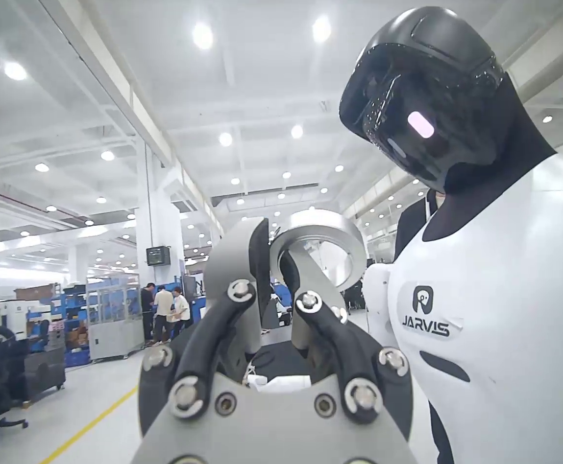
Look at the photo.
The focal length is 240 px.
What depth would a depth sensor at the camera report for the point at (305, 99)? About 4.58 metres.
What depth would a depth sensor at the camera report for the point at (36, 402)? About 2.83 metres.
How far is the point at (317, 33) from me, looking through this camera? About 3.44 metres.
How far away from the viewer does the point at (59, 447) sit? About 1.79 metres.
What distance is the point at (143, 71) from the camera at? About 3.56 metres.
